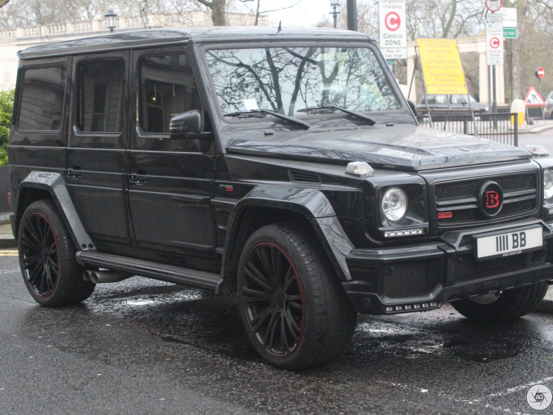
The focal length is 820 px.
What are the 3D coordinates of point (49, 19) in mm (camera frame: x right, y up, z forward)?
(-19585, 16190, 71231)

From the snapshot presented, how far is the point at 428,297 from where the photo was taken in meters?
4.35

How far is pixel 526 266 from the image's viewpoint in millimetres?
4714

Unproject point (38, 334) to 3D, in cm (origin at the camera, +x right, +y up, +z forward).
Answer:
(-176, -94, 609)

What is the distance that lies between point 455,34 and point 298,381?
57.2m

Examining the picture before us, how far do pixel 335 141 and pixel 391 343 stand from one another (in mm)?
1442

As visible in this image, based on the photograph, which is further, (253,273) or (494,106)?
(494,106)

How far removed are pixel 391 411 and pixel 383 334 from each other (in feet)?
5.17

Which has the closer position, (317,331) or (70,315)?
(317,331)

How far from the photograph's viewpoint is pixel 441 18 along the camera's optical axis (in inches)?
2271

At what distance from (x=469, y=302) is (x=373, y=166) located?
1691 millimetres

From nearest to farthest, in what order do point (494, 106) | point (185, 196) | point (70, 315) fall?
point (185, 196) → point (70, 315) → point (494, 106)

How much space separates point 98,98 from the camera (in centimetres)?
639

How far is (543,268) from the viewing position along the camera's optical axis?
4752 mm

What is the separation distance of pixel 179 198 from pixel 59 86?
1.92m

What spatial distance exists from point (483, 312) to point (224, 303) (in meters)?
2.25

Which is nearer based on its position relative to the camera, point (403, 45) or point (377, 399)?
point (377, 399)

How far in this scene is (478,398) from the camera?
4269 millimetres

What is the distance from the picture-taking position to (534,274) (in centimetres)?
473

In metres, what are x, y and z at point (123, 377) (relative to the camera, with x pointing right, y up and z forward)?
(-0.92, -1.02, 4.95)

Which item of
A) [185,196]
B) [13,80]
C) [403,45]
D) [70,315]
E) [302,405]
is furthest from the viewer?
[13,80]

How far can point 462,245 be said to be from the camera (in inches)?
175

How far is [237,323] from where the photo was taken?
622 cm
